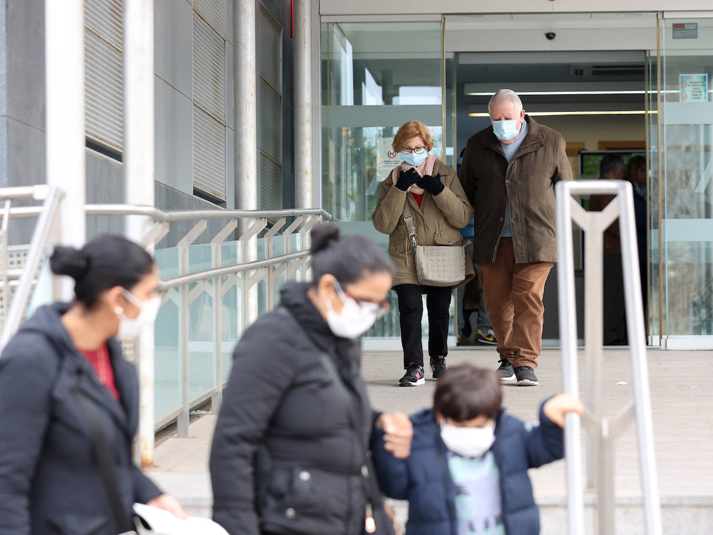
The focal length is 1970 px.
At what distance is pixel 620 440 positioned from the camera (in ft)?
30.9

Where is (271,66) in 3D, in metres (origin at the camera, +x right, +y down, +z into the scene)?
(-0.77, -1.82, 17.90)

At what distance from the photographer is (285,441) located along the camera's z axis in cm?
453

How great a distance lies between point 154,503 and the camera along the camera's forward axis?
4.69m

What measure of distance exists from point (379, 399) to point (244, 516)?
7460 mm

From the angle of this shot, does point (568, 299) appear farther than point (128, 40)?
No

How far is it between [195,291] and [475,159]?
3548 mm

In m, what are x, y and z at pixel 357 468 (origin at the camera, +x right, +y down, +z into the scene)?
(0.00, 0.48, 4.69)

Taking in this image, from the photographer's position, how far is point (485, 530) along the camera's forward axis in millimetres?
5146

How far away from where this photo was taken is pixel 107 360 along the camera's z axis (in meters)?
4.56

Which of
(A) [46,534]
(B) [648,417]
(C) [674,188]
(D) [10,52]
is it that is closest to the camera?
(A) [46,534]

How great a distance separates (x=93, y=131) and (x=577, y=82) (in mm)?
14384

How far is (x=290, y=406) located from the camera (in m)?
4.51

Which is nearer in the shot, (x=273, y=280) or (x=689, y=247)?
(x=273, y=280)

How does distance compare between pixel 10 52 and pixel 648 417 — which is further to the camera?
pixel 10 52

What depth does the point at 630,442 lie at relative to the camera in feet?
30.8

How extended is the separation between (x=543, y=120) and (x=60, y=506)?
2225 cm

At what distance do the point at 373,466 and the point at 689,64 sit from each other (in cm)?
1295

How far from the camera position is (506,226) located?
12282 mm

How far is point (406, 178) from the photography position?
12014mm

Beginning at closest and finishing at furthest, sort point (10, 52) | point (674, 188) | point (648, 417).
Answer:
1. point (648, 417)
2. point (10, 52)
3. point (674, 188)

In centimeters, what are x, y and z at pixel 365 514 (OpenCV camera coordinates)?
(2, 61, 485)

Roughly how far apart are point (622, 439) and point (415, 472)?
4.53m
